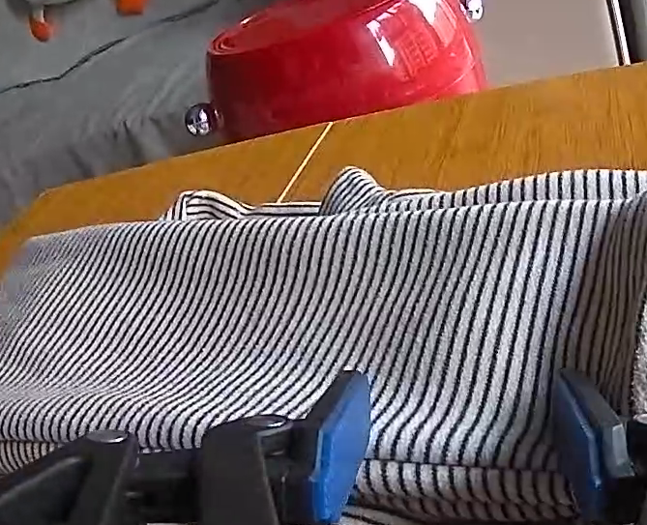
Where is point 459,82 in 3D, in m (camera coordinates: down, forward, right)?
(-0.161, 0.622, 0.119)

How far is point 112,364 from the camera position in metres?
0.237

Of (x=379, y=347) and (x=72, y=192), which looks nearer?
(x=379, y=347)

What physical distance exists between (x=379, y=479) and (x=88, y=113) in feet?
3.823

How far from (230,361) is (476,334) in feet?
0.261

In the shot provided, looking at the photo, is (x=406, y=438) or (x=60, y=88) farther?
(x=60, y=88)

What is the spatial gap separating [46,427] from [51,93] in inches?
54.12

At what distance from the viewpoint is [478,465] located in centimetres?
14.9

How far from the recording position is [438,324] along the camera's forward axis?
7.10 inches

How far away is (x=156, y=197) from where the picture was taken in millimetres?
462

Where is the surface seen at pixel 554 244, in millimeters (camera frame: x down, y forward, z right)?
(-4, 173, 57)

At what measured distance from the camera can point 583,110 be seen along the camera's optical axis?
344 millimetres

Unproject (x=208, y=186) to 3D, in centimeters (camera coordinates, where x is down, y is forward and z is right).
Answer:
(-4.6, 44.5, -7.2)

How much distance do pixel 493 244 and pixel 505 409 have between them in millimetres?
50

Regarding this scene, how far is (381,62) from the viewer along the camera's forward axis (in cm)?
58.7

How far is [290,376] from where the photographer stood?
0.643 ft

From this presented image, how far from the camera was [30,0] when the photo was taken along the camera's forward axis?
1.692 meters

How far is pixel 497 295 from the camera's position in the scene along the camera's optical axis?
17.5 centimetres

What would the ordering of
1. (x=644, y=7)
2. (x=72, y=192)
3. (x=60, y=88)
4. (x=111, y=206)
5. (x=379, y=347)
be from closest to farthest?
(x=379, y=347) → (x=111, y=206) → (x=72, y=192) → (x=644, y=7) → (x=60, y=88)

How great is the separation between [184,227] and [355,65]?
14.04 inches

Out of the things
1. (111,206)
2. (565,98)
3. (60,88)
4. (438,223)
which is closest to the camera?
(438,223)

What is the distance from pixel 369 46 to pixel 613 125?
303 millimetres

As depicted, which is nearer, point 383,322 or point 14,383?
point 383,322
